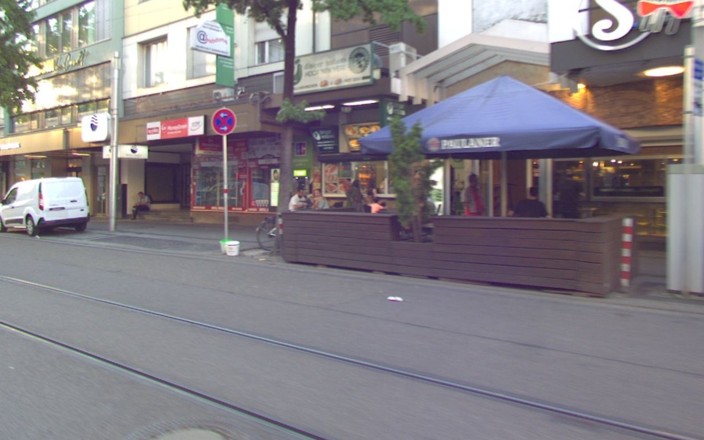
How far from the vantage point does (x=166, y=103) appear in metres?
21.8

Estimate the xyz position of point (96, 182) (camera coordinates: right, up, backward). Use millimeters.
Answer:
(-11899, 1667, -25288)

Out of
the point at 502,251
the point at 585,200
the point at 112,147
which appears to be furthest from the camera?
the point at 112,147

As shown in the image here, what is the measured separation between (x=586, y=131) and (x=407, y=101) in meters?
5.63

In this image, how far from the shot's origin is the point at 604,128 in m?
7.92

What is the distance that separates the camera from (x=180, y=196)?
25.6m

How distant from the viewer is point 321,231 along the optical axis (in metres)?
10.5

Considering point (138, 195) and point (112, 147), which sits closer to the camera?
point (112, 147)

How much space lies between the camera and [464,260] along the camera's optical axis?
8.89 m

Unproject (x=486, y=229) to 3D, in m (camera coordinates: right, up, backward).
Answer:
(2.05, -0.13, -8.88)

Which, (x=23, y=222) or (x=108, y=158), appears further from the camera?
(x=108, y=158)

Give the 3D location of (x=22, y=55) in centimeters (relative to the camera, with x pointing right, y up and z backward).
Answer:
(-1332, 645, -2144)

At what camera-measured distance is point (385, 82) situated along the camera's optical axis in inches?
503

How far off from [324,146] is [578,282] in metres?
9.89

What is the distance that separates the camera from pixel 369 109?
1558cm

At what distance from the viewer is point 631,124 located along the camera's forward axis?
38.5 feet

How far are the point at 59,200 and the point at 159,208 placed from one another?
24.0 feet

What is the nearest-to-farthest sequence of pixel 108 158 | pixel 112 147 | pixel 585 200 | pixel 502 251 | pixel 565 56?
pixel 502 251
pixel 565 56
pixel 585 200
pixel 112 147
pixel 108 158

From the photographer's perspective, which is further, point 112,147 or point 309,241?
point 112,147

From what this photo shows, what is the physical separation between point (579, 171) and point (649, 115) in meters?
3.40

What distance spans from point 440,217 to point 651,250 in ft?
9.55

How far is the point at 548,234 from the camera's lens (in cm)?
813

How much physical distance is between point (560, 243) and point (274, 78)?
12.5m
